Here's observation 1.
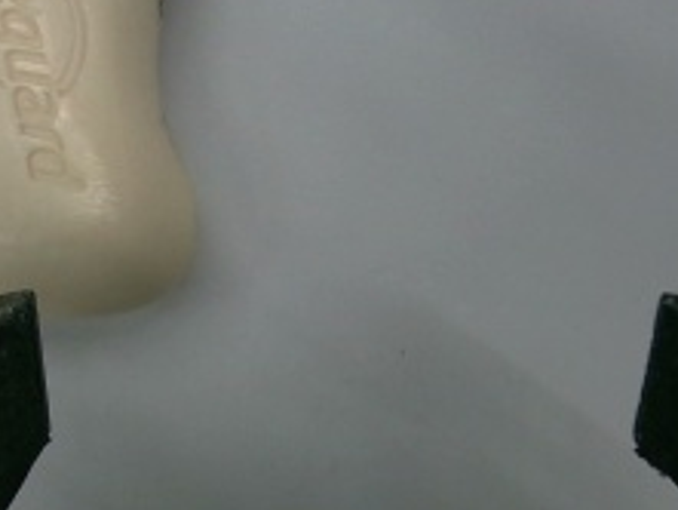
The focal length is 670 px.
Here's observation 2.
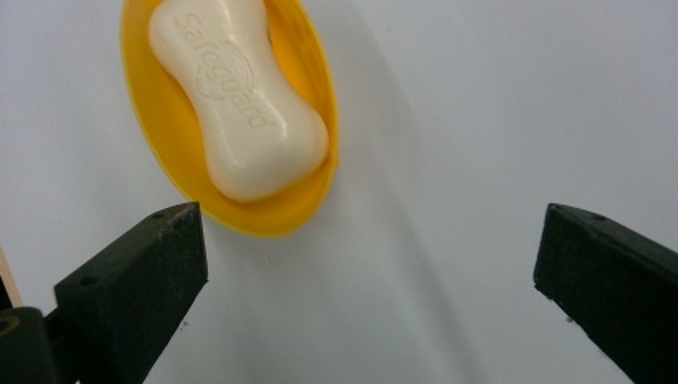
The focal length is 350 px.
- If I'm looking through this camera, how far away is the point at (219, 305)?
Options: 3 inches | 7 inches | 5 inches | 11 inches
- 7 inches
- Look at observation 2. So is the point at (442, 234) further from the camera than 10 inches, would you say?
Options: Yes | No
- No
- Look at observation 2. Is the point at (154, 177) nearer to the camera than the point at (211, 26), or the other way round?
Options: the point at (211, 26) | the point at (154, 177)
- the point at (211, 26)
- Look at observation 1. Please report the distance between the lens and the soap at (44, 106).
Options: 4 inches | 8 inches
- 4 inches
